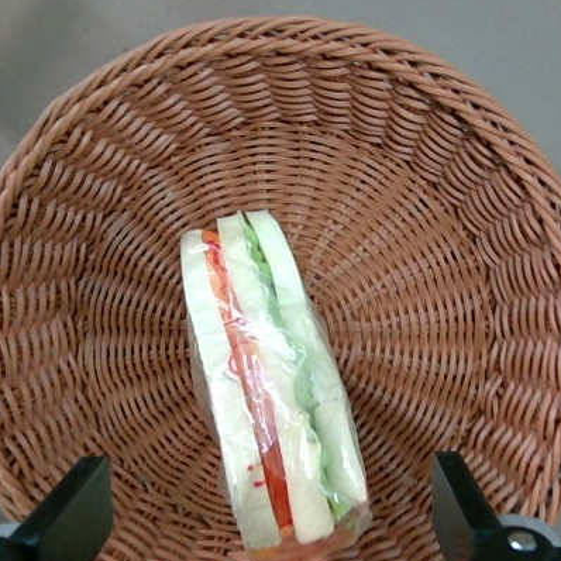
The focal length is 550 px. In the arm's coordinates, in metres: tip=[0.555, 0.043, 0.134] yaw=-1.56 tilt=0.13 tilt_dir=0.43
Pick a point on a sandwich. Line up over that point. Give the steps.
Sandwich: at (269, 386)
Going straight down, the gripper lands at: (279, 403)
Offset right in the picture ≈ -0.004 m
Offset up in the picture ≈ 0.004 m
Picture right, in the arm's axes = (cos(yaw), sin(yaw)) = (cos(-1.56), sin(-1.56)) = (0.011, -1.000)
Picture up, in the arm's axes = (-sin(yaw), cos(yaw)) = (1.000, 0.011)
Move = offset right × picture right + offset up × picture up = -0.004 × (0.011, -1.000) + 0.004 × (1.000, 0.011) = (0.004, 0.004) m
Target = tip + move = (0.555, 0.043) + (0.004, 0.004) = (0.559, 0.047) m
Distance to move = √(0.004² + 0.004²) = 0.006 m
Lined up already (within 0.02 m)? 0.006 < 0.02, so yes
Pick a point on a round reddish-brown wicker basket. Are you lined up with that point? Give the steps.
Round reddish-brown wicker basket: at (458, 240)
Going straight down, the gripper lands at: (279, 403)
Offset right in the picture ≈ 0.085 m
Offset up in the picture ≈ 0.056 m
Picture right, in the arm's axes = (cos(yaw), sin(yaw)) = (cos(-1.56), sin(-1.56)) = (0.011, -1.000)
Picture up, in the arm's axes = (-sin(yaw), cos(yaw)) = (1.000, 0.011)
Move = offset right × picture right + offset up × picture up = 0.085 × (0.011, -1.000) + 0.056 × (1.000, 0.011) = (0.057, -0.084) m
Target = tip + move = (0.555, 0.043) + (0.057, -0.084) = (0.612, -0.041) m
Distance to move = √(0.057² + (-0.084)²) = 0.102 m
Lined up (within 0.02 m)? 0.102 ≥ 0.02, so no
